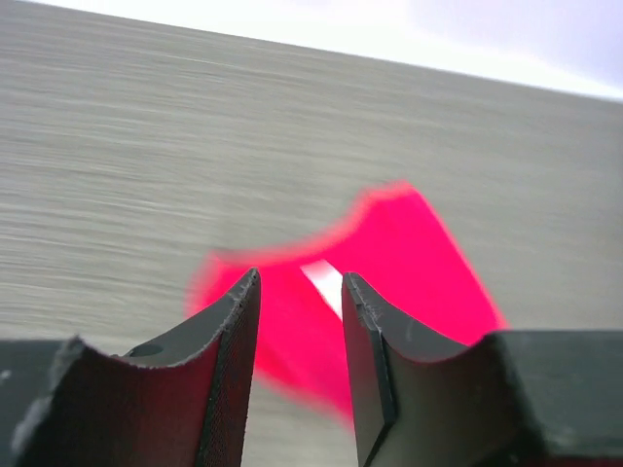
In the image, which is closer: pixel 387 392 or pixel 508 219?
pixel 387 392

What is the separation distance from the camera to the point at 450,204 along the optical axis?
36.2 cm

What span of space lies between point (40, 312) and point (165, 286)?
0.094m

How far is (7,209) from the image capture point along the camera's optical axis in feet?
1.030

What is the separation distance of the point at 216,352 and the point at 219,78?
0.365 m

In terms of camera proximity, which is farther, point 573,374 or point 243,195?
point 243,195

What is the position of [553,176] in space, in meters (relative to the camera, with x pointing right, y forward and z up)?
(0.246, 0.387, 0.060)

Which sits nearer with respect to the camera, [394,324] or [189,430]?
[189,430]

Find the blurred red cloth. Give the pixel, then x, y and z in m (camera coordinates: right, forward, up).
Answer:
[409, 253], at (0.084, 0.333, -0.016)

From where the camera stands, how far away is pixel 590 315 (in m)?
0.339

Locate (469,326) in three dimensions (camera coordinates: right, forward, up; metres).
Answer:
(0.132, 0.319, -0.076)

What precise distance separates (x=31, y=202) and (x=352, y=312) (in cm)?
32.5

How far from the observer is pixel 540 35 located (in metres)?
0.380

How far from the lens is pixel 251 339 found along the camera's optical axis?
0.119 meters

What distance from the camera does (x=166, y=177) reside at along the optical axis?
1.113 feet

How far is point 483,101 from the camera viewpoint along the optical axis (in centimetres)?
41.1

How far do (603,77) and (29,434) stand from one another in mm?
551

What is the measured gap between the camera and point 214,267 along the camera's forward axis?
31.7 cm
